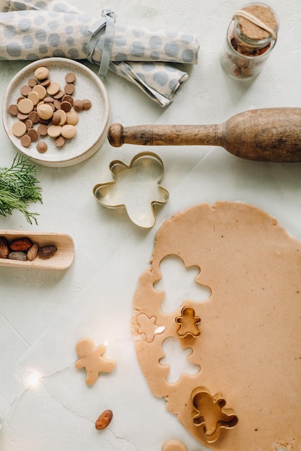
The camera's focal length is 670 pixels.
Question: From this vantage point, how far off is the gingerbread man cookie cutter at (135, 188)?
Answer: 71.6 cm

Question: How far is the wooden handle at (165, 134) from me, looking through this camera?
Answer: 68.3 cm

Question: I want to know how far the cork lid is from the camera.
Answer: 65.6 cm

